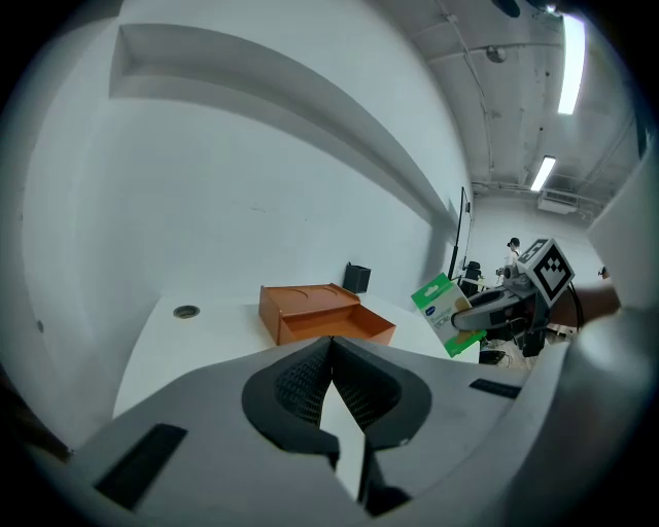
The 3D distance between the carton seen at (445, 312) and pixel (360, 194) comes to 66.9 cm.
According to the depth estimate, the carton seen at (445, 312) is 21.1 cm from the camera.
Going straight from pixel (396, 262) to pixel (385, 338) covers 89.9 cm.
